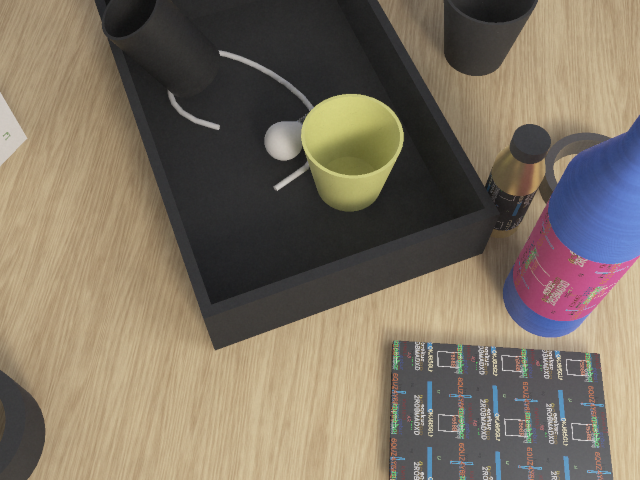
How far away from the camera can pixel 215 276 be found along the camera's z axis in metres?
0.68

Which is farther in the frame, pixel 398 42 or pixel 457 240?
pixel 398 42

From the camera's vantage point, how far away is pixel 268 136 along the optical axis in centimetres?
71.8

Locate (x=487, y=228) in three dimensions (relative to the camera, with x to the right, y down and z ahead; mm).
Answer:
(144, -10, 650)

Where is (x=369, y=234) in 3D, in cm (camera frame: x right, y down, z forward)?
(4.6, -0.5, 70.5)

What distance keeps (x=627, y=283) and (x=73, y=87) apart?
0.58 meters

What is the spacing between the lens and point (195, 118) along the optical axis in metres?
0.76

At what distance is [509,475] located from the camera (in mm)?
594

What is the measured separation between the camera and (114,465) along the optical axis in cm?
61.0

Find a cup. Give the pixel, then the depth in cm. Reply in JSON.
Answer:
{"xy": [351, 149], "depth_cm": 73.2}

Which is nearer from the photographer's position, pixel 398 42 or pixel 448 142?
pixel 448 142

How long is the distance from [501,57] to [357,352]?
344 millimetres

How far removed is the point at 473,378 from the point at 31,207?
439 millimetres

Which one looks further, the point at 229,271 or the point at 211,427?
the point at 229,271

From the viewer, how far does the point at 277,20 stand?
826 mm

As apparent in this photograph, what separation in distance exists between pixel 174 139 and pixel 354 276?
0.25 meters

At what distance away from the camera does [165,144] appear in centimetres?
75.0

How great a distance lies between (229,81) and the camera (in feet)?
2.58
